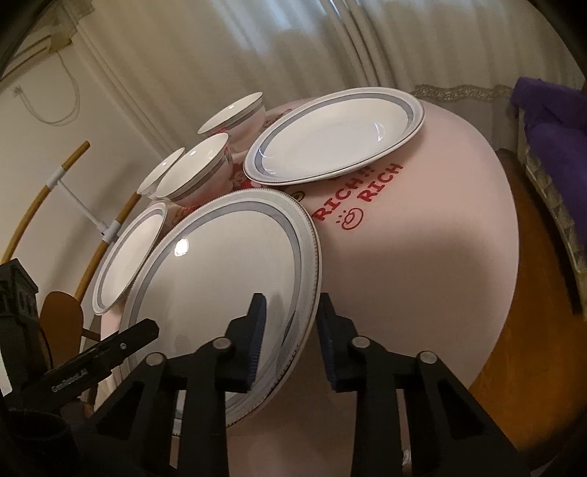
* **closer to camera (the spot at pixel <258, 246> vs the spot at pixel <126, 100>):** the spot at pixel <258, 246>
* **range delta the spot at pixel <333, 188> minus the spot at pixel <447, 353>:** 10.9 centimeters
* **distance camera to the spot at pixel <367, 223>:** 15.1 centimeters
